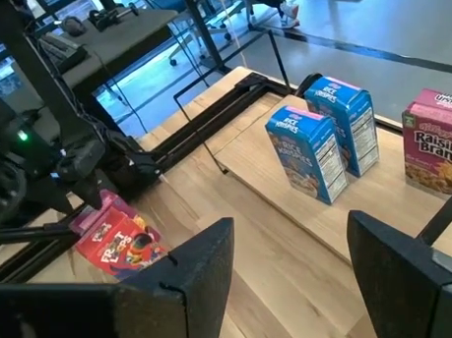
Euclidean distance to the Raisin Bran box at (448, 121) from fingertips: 0.257 m
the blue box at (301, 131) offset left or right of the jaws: 0.035 m to the right
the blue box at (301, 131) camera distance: 0.352 m
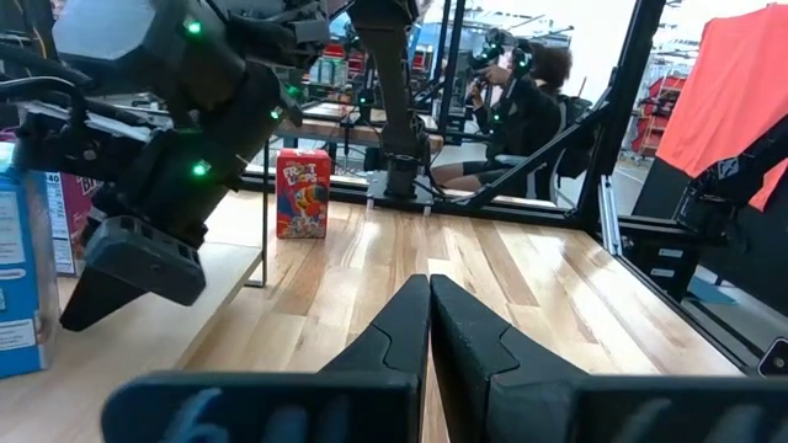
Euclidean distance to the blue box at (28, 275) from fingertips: 0.249 m
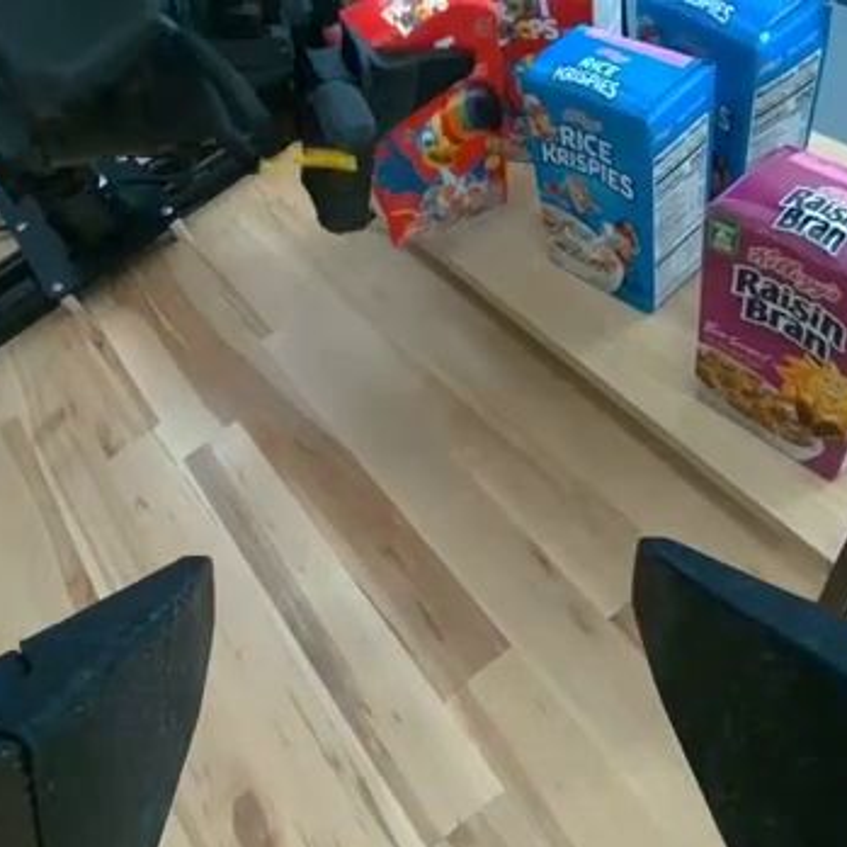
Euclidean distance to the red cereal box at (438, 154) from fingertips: 0.325 m
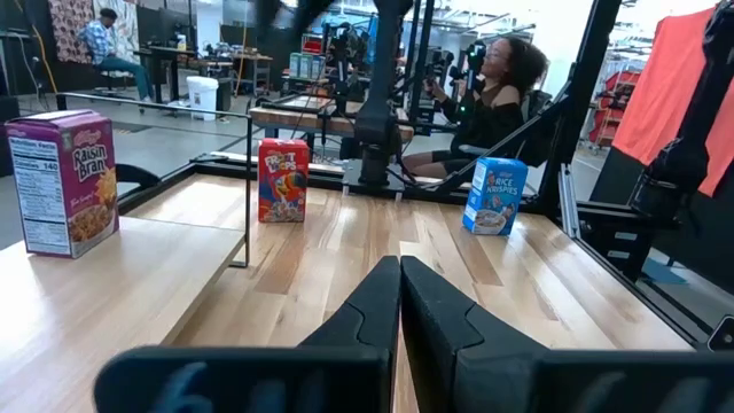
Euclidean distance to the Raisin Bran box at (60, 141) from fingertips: 0.344 m
